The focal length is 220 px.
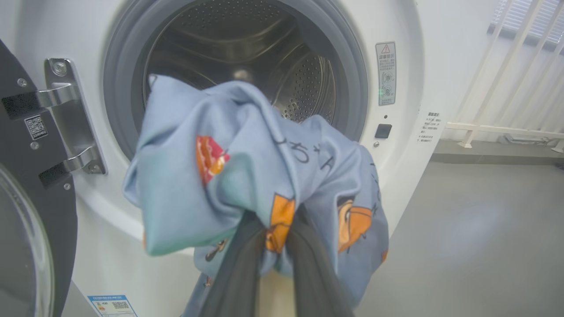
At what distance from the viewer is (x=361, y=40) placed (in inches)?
10.05

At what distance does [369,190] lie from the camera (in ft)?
0.354

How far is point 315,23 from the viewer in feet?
0.777

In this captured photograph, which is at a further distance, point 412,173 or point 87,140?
point 412,173

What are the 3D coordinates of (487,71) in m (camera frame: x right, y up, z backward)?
(1.199, 0.482, -1.214)

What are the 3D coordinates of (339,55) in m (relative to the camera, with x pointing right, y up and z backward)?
(0.069, 0.117, -0.258)

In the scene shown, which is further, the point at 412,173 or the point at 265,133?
the point at 412,173

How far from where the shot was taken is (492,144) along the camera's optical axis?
145.7 cm

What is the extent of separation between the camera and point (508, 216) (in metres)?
0.920

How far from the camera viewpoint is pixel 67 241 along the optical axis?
21.9 centimetres

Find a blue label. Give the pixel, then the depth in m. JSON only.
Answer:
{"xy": [112, 304], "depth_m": 0.376}

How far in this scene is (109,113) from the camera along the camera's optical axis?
23.7 cm

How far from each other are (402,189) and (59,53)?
481 mm

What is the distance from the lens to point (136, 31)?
207mm

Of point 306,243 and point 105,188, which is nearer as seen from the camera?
point 306,243

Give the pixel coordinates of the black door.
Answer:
[26,185]

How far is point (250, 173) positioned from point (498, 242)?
1.123m

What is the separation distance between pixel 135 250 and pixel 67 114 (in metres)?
0.215

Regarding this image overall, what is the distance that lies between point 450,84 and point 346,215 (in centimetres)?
30.0
